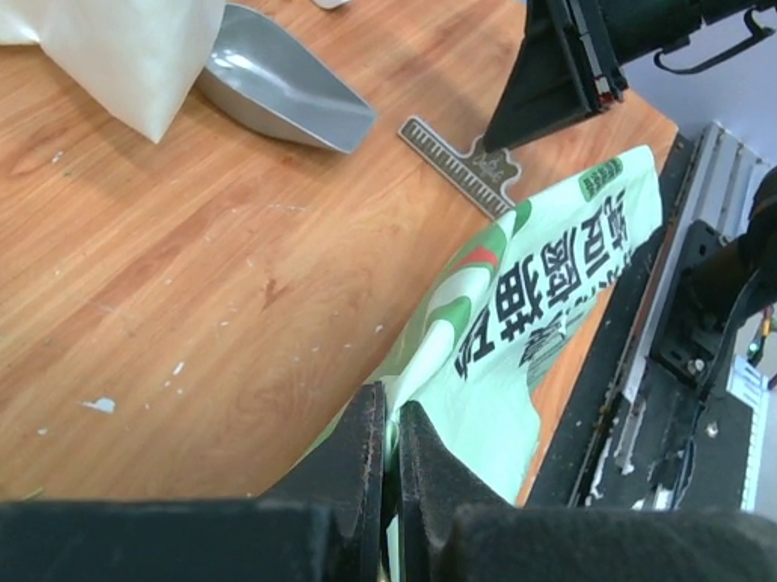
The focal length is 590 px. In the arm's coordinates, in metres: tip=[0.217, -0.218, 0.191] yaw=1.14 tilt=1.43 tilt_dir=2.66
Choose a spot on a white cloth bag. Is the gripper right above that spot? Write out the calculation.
White cloth bag: at (130, 29)
Spot straight below the gripper: (392, 405)
Gap right in the image ≈ -0.113 m
Gap up in the image ≈ 0.201 m
Image right, in the arm's axes = (cos(yaw), sin(yaw)) = (cos(1.14), sin(1.14)) = (0.418, 0.909)
Image up, in the arm's axes = (-sin(yaw), cos(yaw)) = (-0.909, 0.418)
Move = gap right × image right + gap up × image up = -0.113 × (0.418, 0.909) + 0.201 × (-0.909, 0.418) = (-0.230, -0.019) m
Target = tip + move = (0.217, -0.218) + (-0.230, -0.019) = (-0.013, -0.237) m
Length of the move = √((-0.230)² + (-0.019)²) = 0.231 m
Lined up (within 0.02 m)? 0.231 ≥ 0.02, so no
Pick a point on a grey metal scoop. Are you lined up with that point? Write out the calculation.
Grey metal scoop: at (260, 77)
Spot straight below the gripper: (392, 405)
Gap right in the image ≈ -0.053 m
Gap up in the image ≈ 0.322 m
Image right, in the arm's axes = (cos(yaw), sin(yaw)) = (cos(1.14), sin(1.14)) = (0.418, 0.909)
Image up, in the arm's axes = (-sin(yaw), cos(yaw)) = (-0.909, 0.418)
Move = gap right × image right + gap up × image up = -0.053 × (0.418, 0.909) + 0.322 × (-0.909, 0.418) = (-0.315, 0.086) m
Target = tip + move = (0.217, -0.218) + (-0.315, 0.086) = (-0.098, -0.132) m
Length of the move = √((-0.315)² + 0.086²) = 0.327 m
Lined up (within 0.02 m)? 0.327 ≥ 0.02, so no
